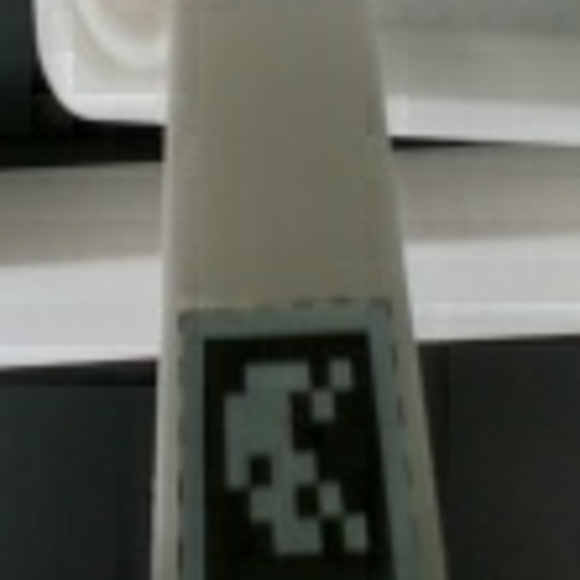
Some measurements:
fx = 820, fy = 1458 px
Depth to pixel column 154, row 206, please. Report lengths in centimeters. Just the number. 24.1
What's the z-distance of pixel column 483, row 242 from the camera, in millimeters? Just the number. 240
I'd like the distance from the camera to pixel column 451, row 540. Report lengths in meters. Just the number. 0.319
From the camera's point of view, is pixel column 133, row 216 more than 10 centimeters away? Yep
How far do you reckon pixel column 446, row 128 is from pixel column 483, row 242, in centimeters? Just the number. 2.3
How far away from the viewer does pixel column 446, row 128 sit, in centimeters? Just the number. 23.1
